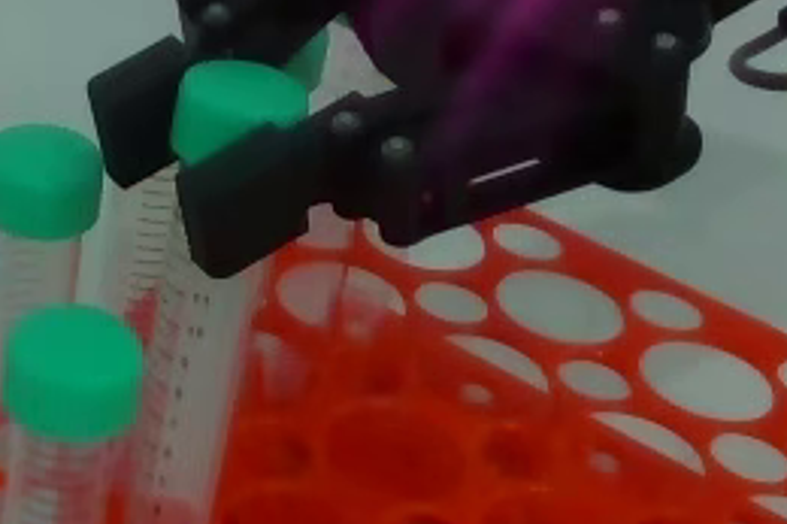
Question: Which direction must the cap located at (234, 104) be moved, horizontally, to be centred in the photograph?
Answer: Right

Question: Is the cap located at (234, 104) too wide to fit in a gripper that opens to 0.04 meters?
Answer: No

